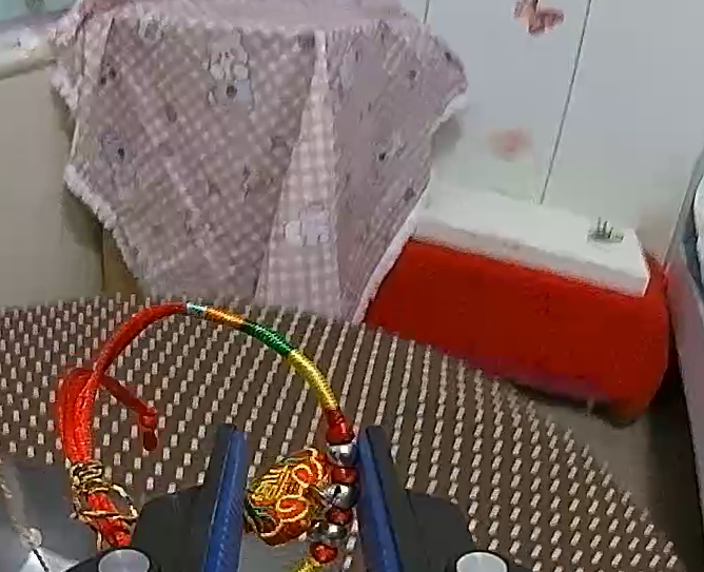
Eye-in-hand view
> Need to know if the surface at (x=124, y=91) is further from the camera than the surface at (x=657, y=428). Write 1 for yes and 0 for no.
0
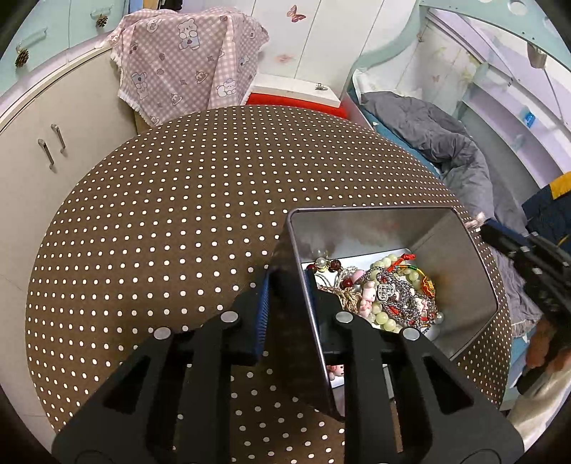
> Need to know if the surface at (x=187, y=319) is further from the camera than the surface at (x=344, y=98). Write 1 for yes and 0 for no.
0
